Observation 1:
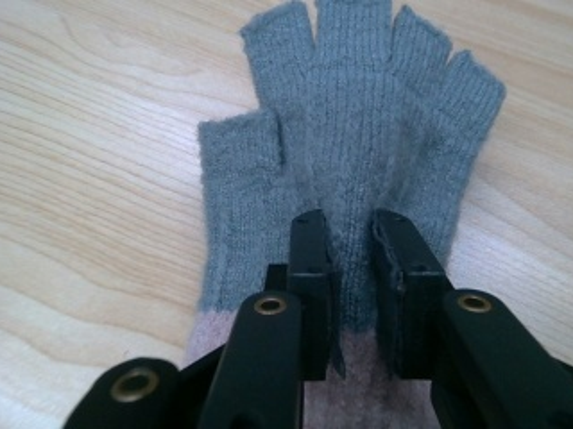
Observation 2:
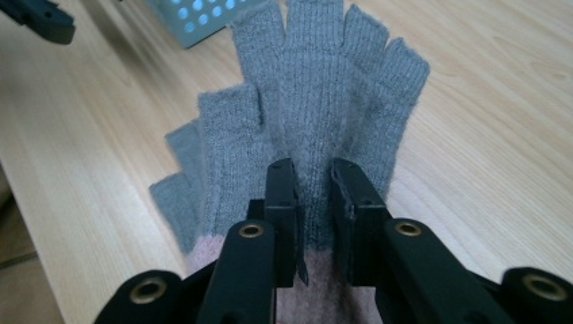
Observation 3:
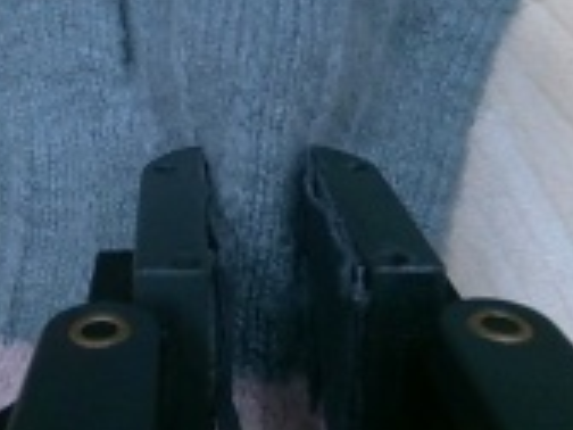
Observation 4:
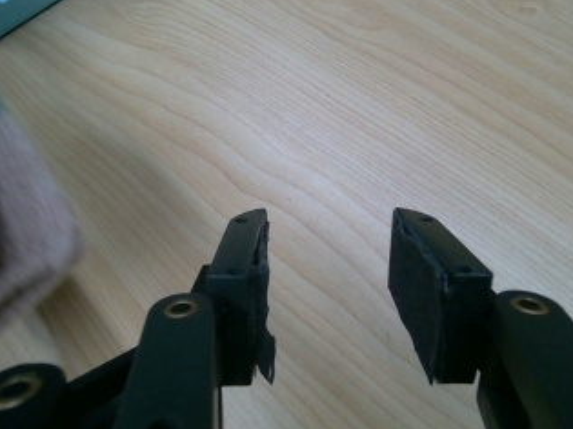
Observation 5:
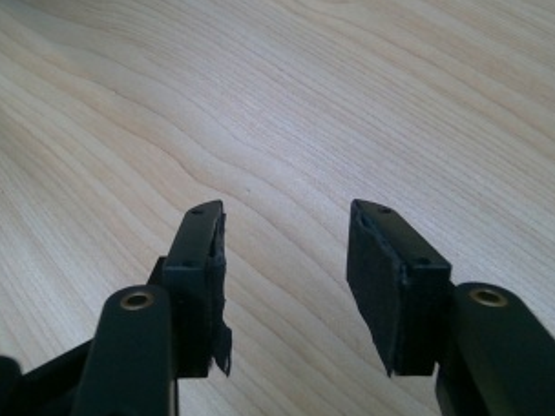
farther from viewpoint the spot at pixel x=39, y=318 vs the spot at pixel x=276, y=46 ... the spot at pixel x=276, y=46
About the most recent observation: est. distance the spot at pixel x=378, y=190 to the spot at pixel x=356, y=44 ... 82 millimetres
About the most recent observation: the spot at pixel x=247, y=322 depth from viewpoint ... 154 millimetres
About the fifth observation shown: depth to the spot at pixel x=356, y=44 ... 203 millimetres
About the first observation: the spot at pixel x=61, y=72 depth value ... 184 millimetres
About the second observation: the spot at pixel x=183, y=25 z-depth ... 263 millimetres
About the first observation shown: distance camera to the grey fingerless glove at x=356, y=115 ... 88 millimetres
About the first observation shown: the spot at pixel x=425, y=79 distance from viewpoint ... 97 millimetres
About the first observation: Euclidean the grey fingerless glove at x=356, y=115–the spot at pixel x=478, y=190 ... 88 millimetres
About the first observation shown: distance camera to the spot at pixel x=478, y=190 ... 151 millimetres
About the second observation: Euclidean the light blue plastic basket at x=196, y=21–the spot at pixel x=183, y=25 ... 13 millimetres
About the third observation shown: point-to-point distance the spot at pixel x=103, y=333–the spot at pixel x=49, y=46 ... 45 millimetres
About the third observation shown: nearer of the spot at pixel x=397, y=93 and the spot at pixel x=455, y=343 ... the spot at pixel x=455, y=343
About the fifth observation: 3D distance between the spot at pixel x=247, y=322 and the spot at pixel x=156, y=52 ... 150 millimetres
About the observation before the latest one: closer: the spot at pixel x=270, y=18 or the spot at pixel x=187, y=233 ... the spot at pixel x=187, y=233
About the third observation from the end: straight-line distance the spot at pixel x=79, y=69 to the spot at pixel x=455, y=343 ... 57 millimetres
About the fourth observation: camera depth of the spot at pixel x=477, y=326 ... 71 millimetres
